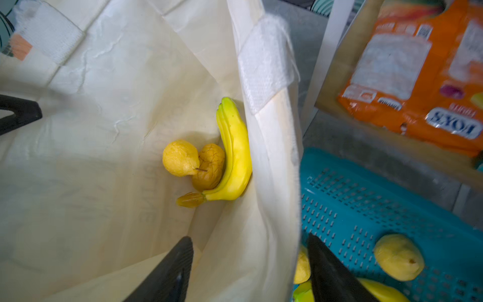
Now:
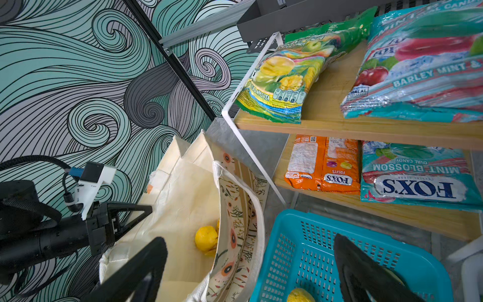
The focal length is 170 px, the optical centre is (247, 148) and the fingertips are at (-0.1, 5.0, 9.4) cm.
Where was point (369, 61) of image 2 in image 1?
out of view
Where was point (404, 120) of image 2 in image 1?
out of view
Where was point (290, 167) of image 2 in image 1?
[360, 79]
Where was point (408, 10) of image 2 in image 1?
out of view
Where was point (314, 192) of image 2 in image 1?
[390, 135]
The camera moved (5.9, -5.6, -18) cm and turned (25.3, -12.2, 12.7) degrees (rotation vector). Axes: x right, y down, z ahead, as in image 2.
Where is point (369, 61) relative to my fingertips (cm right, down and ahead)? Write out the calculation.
In image 1: out of view, so can't triangulate
Depth ~ 15.8 cm
Right of the camera ~ 11.3 cm
Down from the camera ~ -7.6 cm
From the fingertips = (right, down, depth) - fingertips = (11.3, -7.6, 15.8) - (-0.1, 5.0, 9.4) = (11.4, -12.6, 6.4) cm
Would the fingertips close on that exact spot? no
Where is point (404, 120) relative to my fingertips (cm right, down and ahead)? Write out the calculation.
In image 1: out of view, so can't triangulate
Depth ~ 14.9 cm
Right of the camera ~ 13.7 cm
Down from the camera ~ -2.3 cm
From the fingertips = (right, down, depth) - fingertips = (13.7, -2.3, 14.9) - (-0.1, 5.0, 9.4) = (13.8, -7.3, 5.5) cm
Would the fingertips close on that exact spot? no
